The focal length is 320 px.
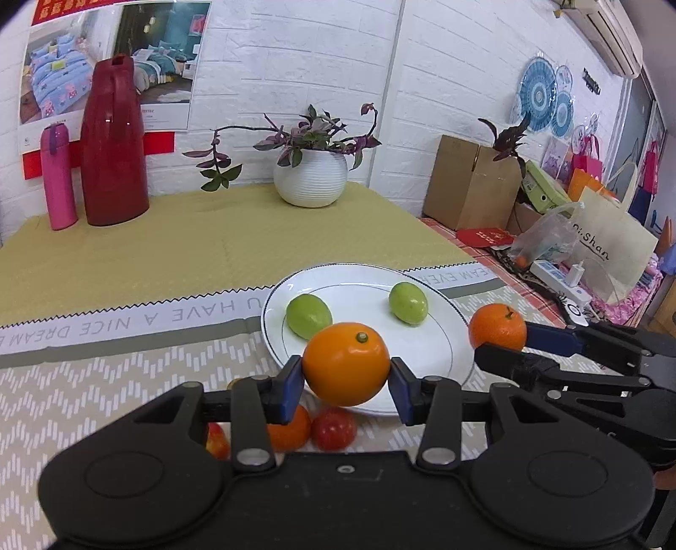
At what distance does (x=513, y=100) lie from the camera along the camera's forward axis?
822mm

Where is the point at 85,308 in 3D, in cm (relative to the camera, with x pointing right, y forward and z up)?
(-29.5, 26.4, -2.1)

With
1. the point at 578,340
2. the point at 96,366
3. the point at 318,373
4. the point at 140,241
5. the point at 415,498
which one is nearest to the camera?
the point at 415,498

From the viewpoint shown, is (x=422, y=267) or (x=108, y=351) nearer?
(x=108, y=351)

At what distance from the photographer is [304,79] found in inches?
22.21

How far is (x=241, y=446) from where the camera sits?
6.2 centimetres

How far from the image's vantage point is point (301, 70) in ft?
1.793

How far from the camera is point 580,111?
1005 millimetres

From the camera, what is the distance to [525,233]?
28.06 inches

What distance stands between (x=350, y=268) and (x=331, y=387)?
0.778 feet

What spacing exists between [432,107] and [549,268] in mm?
535

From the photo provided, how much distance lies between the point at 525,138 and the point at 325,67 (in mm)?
821

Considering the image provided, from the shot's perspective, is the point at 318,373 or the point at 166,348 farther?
the point at 166,348

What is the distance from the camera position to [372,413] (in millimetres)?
202

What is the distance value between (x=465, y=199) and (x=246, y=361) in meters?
0.717

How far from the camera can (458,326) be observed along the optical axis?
1.011ft

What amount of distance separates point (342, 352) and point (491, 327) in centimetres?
9.9

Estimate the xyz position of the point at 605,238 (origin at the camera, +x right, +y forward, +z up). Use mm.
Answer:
(754, 678, 150)

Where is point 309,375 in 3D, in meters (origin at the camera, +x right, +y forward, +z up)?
(-0.017, 0.136, -0.038)

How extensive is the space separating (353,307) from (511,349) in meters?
0.193

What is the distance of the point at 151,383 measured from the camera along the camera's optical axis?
21.8 cm

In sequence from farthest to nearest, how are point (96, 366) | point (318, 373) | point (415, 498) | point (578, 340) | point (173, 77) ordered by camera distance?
point (173, 77) → point (96, 366) → point (578, 340) → point (318, 373) → point (415, 498)

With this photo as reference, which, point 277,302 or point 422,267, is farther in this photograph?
point 422,267
